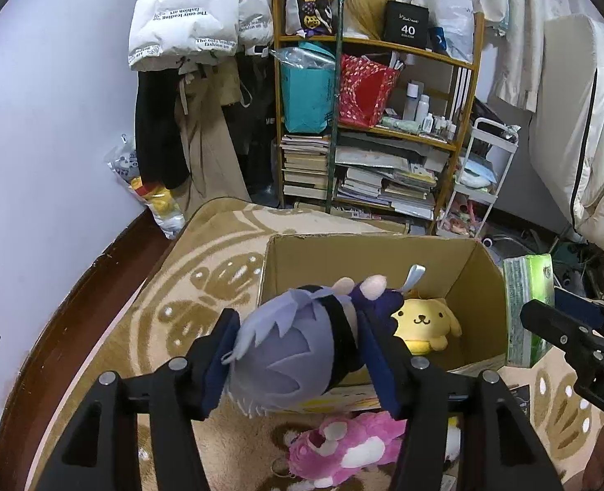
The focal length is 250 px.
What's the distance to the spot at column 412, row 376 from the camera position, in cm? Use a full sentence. From where the picture was taken, the spot at column 412, row 376 is about 6.6 cm away.
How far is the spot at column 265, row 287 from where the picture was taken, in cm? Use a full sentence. The spot at column 265, row 287 lies at roughly 20.8 cm from the camera.
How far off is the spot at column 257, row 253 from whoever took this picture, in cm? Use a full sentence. The spot at column 257, row 253 sits 39.0 cm from the camera.
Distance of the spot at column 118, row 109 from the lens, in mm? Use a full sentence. In camera coordinates, the spot at column 118, row 109 has a depth of 699 mm.
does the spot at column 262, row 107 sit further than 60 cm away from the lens Yes.
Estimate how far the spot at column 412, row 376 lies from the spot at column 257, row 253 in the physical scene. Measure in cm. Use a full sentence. From the spot at column 257, row 253 to the spot at column 412, row 376 it is 34.1 cm.
